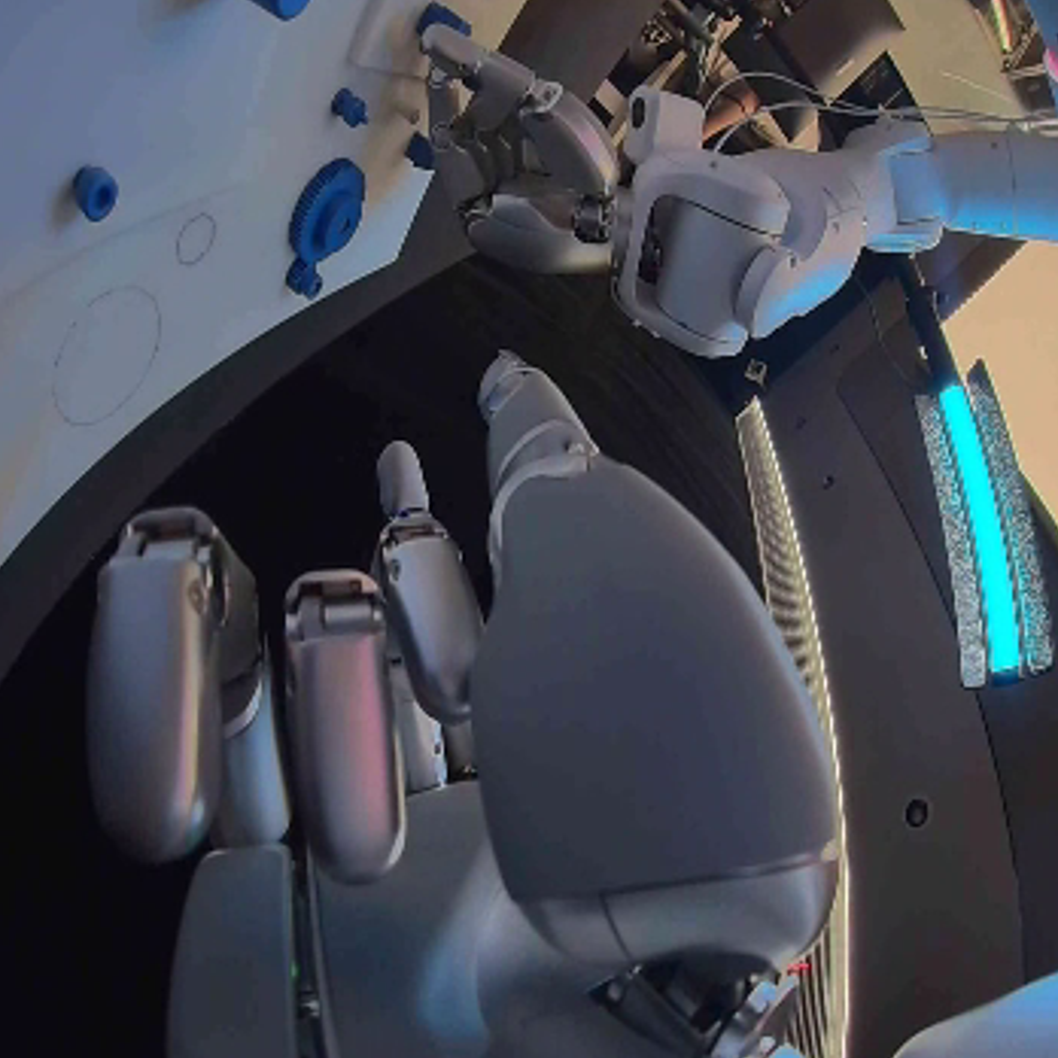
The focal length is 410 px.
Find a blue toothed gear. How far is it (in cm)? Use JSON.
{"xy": [329, 205], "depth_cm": 20.8}
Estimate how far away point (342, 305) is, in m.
0.36
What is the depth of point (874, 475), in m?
1.42
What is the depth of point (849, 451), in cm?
160.4
